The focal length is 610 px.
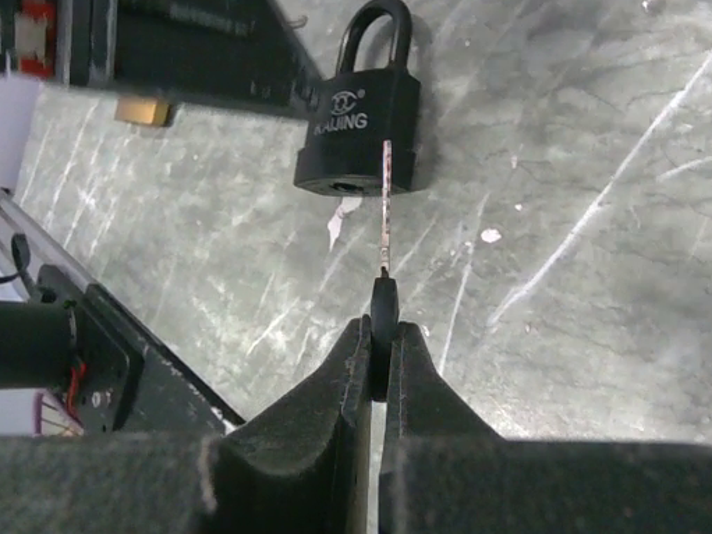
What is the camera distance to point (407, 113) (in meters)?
0.247

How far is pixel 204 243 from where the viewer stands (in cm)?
37.2

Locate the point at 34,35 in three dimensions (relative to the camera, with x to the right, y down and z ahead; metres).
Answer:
(-0.084, -0.060, 0.164)

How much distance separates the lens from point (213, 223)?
14.47 inches

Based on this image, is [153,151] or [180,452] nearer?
[180,452]

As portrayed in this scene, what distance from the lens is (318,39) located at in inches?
12.41

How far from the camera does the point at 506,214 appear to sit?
220mm

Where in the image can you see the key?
[383,212]

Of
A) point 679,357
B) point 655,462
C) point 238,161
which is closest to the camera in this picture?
point 655,462

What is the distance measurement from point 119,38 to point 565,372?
16.6 centimetres

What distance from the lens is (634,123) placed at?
18.8 centimetres

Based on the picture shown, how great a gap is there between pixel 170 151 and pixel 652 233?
32.9 centimetres

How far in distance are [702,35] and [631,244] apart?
0.068m

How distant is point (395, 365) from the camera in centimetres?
11.1

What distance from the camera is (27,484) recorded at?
0.110ft

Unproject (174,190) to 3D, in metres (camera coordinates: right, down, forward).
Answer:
(-0.118, -0.050, 0.408)

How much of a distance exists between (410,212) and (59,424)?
0.370 m

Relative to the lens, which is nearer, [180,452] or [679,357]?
[180,452]
